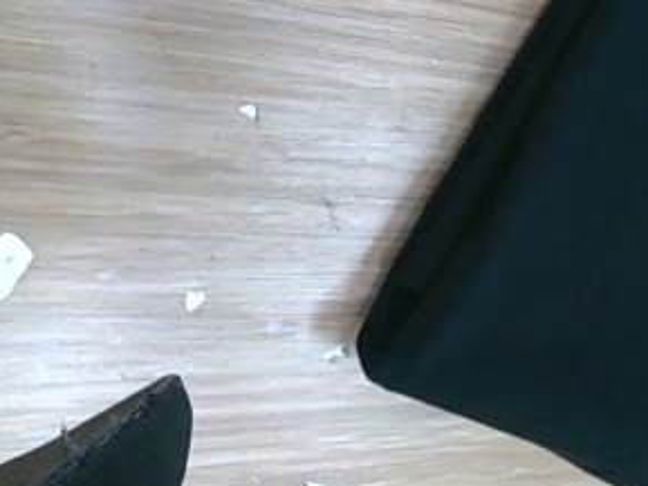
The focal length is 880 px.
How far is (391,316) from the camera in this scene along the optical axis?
0.261m

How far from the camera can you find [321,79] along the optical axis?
246mm

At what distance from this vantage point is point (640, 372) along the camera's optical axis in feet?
1.000

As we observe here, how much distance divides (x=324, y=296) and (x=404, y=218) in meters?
0.034

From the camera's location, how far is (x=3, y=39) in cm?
21.8

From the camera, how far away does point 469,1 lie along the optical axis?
0.256m

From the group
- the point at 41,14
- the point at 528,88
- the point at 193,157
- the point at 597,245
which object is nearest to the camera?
the point at 41,14

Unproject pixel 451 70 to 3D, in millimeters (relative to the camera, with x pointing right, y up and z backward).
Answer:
(38, 51, -259)

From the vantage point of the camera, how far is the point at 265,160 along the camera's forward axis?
0.808 ft

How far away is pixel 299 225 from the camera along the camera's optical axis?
25.4cm

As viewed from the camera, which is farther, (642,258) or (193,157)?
(642,258)

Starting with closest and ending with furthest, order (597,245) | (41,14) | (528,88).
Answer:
(41,14) → (528,88) → (597,245)

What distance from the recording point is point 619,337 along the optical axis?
298 millimetres

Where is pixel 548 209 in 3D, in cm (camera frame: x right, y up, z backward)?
(7.1, 1.1, -27.4)

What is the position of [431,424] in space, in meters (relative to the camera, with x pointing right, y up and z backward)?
(0.036, -0.060, -0.289)

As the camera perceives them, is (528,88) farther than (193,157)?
Yes

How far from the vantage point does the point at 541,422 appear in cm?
28.8

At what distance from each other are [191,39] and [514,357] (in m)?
0.139

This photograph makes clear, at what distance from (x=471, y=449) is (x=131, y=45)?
6.63 inches

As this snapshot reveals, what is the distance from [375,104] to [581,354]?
0.376 ft

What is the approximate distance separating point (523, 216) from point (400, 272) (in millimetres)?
43

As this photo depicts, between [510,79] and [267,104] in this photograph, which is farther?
[510,79]

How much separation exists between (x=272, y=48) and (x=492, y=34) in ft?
0.220
